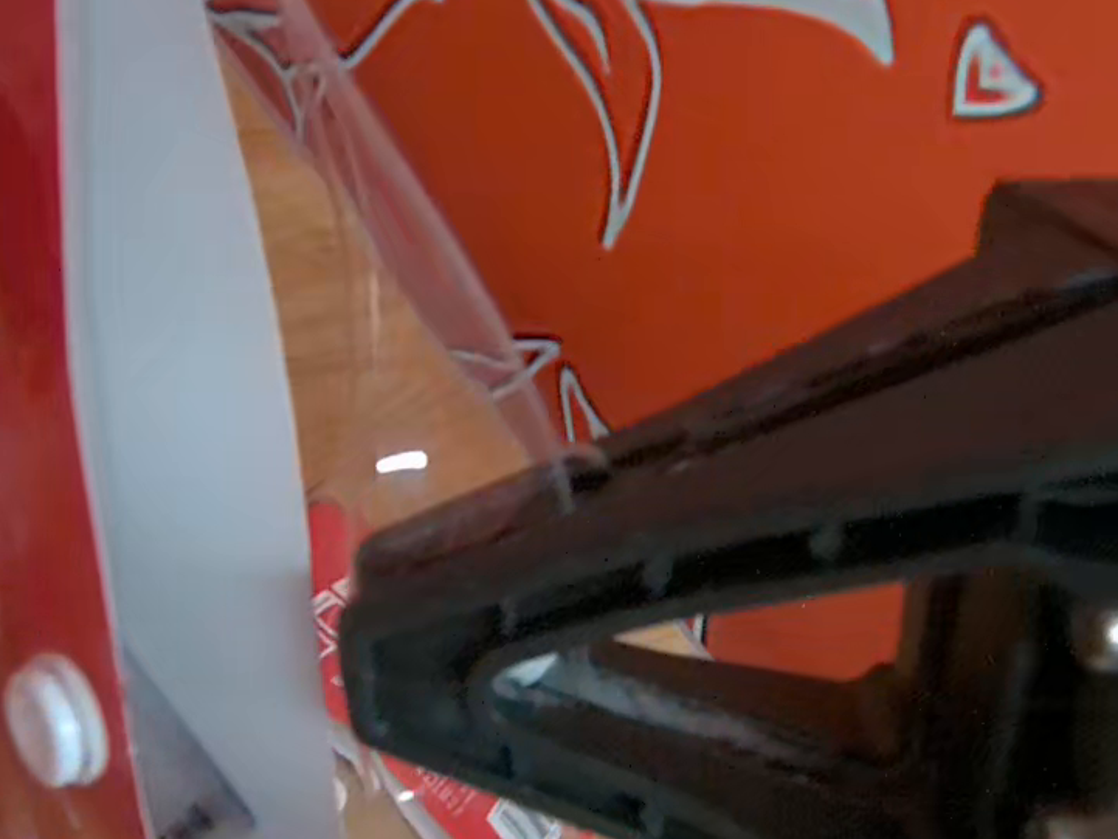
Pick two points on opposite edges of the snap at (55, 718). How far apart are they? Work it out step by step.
True size ≈ 1.1 cm
Edge pixels: (35, 658), (78, 787)
Apparent size = sqrt((78 - 35)^2 + (787 - 658)^2) = 136 px
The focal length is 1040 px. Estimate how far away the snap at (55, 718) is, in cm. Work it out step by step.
Depth = focal length * true size / apparent size = 1040 * 1.1 / 136 = 8.4 cm
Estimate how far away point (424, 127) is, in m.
0.59
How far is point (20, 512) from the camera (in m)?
0.09
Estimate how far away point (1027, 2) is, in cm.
44.4
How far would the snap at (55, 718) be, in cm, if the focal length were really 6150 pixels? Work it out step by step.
Depth = focal length * true size / apparent size = 6150 * 1.1 / 136 = 49.7 cm
